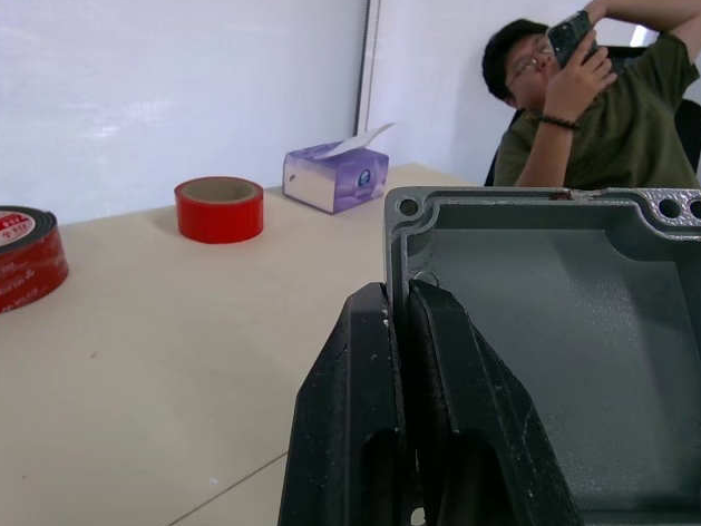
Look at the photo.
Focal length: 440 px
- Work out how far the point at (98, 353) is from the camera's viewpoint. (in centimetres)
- 32 centimetres
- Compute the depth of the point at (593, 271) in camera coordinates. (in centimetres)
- 11 centimetres
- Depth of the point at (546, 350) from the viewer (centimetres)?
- 10 centimetres
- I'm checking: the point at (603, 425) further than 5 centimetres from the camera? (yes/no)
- Yes
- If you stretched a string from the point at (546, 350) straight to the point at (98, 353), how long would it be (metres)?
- 0.32 metres
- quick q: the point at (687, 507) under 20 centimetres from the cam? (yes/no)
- Yes
